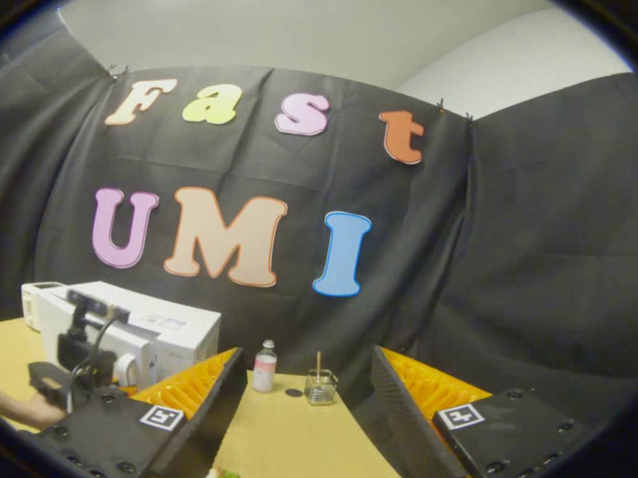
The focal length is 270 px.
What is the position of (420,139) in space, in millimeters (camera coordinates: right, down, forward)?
(416, -463, 923)

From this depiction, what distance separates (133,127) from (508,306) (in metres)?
1.531

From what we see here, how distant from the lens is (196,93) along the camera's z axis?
80.4cm

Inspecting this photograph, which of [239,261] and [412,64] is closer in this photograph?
[239,261]

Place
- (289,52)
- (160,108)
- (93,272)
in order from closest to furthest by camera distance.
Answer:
1. (93,272)
2. (160,108)
3. (289,52)

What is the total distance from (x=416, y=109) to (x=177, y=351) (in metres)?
1.250

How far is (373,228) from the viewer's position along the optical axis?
0.871m

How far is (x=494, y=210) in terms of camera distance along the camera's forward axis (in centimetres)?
76.6

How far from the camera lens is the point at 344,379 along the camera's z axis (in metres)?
0.818

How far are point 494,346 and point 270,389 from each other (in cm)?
72.0

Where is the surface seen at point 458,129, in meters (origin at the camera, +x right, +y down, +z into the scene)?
(0.621, -0.554, 0.929)

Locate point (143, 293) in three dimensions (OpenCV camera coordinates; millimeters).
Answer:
(-589, 208, 707)

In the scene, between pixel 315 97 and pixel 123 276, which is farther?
pixel 315 97

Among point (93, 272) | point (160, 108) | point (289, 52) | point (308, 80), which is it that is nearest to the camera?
point (93, 272)

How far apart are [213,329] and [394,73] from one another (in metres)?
2.257

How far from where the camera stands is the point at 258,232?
80.1 cm

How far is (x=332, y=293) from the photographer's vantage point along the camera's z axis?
83.2 centimetres

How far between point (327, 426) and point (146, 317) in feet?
1.790

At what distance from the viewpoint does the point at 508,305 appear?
0.623 meters

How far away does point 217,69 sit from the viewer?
0.831m

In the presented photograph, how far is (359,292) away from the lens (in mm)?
858

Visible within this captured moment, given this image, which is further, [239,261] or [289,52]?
[289,52]

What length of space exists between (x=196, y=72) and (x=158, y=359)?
120.8 centimetres
